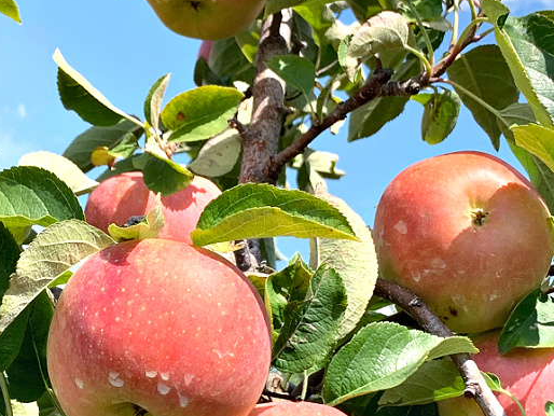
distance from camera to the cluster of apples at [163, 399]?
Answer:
41.6 centimetres
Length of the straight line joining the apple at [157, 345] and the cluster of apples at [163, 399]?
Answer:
1.9 centimetres
